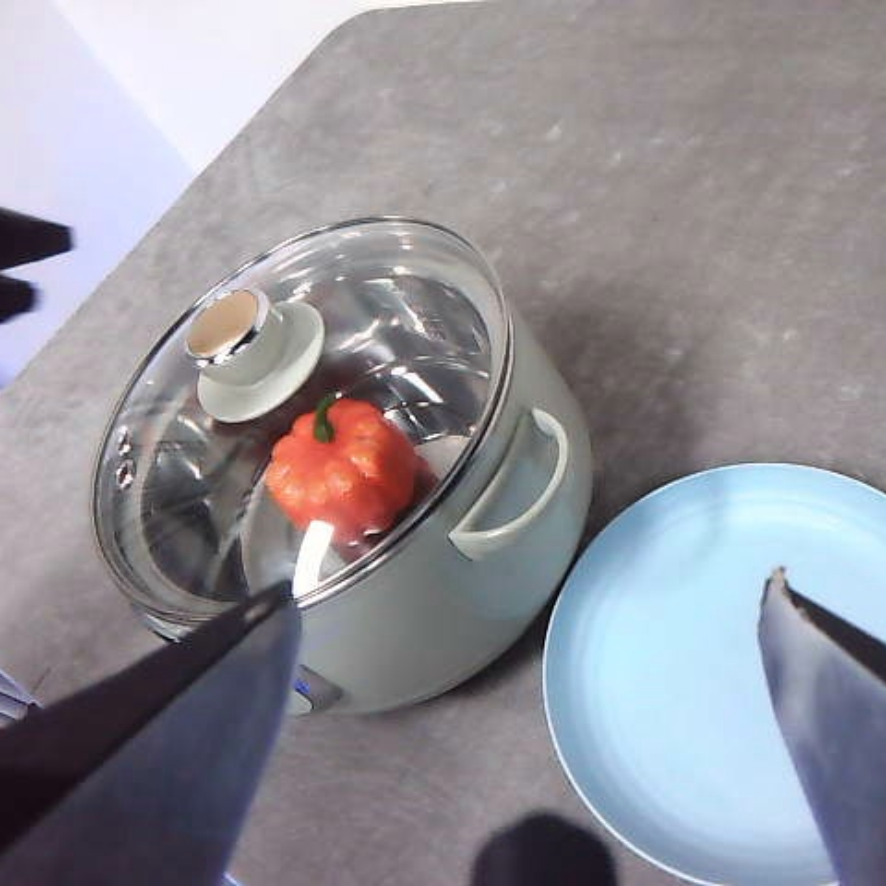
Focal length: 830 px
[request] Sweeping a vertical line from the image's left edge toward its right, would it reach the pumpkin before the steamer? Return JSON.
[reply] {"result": "yes"}
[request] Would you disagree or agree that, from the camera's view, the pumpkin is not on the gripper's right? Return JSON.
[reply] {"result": "agree"}
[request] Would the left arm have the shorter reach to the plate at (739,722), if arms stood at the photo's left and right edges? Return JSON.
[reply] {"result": "no"}
